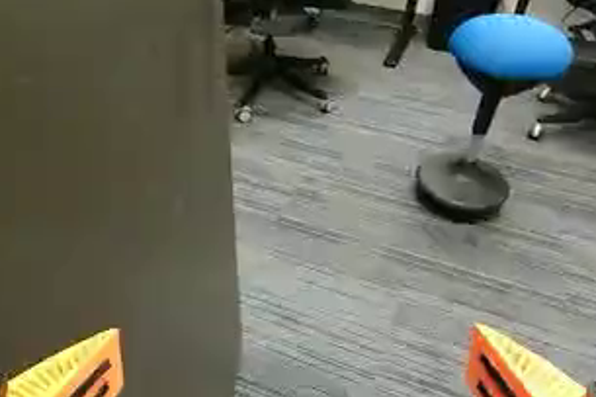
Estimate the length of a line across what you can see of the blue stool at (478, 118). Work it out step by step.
True size ≈ 62.5 cm
Opposite edges: (434, 210), (527, 16)
Apparent size = sqrt((527 - 434)^2 + (210 - 16)^2) = 215 px
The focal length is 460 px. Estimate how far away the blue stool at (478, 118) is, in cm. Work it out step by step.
Depth = focal length * true size / apparent size = 460 * 62.5 / 215 = 133.7 cm
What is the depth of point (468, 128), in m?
2.04
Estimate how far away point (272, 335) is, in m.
1.26
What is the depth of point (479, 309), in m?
1.33
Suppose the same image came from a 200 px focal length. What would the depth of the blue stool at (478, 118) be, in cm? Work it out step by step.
Depth = focal length * true size / apparent size = 200 * 62.5 / 215 = 58.1 cm
